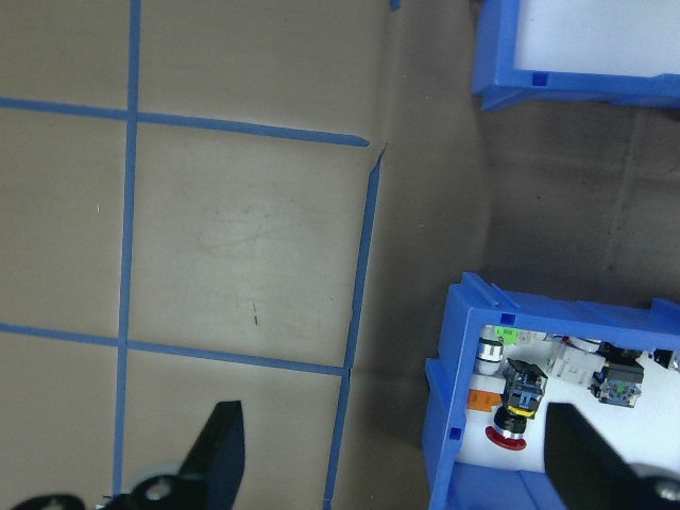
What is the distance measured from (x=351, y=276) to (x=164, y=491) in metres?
0.393

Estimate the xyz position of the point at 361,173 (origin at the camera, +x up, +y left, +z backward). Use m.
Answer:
(0.079, -0.017, -0.472)

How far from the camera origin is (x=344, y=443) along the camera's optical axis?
1.724 ft

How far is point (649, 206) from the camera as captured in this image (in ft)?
1.525

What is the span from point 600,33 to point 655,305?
26.0 centimetres

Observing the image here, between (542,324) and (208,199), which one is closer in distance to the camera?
(542,324)

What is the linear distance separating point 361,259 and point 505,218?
0.472 feet

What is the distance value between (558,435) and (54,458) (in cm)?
58.9

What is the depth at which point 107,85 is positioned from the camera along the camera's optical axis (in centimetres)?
46.6

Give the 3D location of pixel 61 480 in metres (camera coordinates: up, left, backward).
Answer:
(-0.253, 0.318, -0.549)

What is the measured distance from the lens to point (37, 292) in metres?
0.509

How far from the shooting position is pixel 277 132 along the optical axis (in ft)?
1.535

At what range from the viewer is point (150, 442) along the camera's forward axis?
53.5cm

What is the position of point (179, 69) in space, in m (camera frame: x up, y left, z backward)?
(0.175, 0.155, -0.461)

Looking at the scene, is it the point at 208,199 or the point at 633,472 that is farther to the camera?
the point at 208,199

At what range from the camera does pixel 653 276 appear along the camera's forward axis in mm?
477

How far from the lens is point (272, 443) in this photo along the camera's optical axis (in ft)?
1.736

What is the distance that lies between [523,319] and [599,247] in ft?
0.530

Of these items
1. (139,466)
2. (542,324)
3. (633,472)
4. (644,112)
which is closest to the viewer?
(633,472)

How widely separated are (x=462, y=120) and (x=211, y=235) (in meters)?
0.266

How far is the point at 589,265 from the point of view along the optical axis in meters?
0.478

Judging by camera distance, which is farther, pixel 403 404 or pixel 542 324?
pixel 403 404

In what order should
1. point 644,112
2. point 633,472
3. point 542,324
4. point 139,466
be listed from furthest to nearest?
point 139,466, point 644,112, point 542,324, point 633,472
